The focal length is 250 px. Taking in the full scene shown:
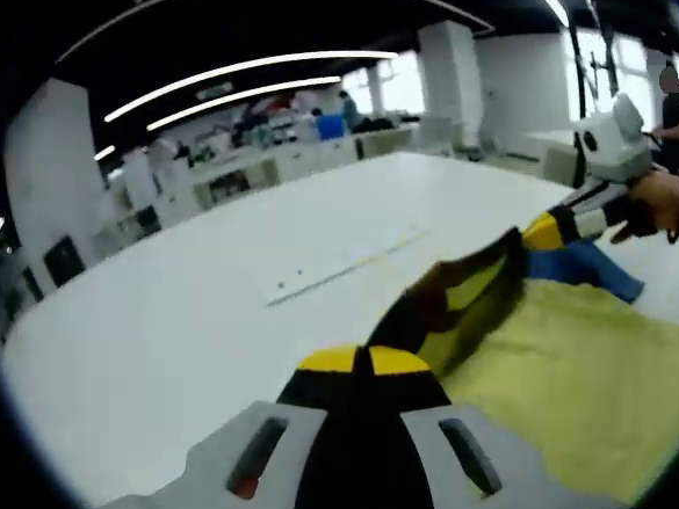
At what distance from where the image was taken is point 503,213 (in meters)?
0.381

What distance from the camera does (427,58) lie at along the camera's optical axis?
10.441 feet

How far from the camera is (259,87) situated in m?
4.742

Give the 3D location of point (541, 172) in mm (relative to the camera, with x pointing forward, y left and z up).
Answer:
(1472, -1686, 679)

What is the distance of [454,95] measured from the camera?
10.353ft

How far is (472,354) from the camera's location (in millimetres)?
177

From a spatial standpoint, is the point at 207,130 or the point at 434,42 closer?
the point at 434,42

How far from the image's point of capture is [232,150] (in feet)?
15.530

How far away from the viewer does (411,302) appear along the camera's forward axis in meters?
0.124

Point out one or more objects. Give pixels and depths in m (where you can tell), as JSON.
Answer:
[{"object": "multicoloured cloth garment", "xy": [467, 299], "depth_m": 0.149}, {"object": "round white table", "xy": [153, 340]}]

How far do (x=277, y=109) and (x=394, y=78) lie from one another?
283.5 cm

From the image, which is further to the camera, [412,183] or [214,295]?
[412,183]

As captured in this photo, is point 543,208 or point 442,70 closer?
point 543,208

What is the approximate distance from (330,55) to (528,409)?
18.618 feet

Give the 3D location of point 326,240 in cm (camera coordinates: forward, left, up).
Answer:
(41.4, 2.2, 2.3)

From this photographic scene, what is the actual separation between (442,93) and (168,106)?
225.32 inches

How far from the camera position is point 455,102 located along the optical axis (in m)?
3.203

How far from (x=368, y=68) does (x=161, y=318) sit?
665.8cm
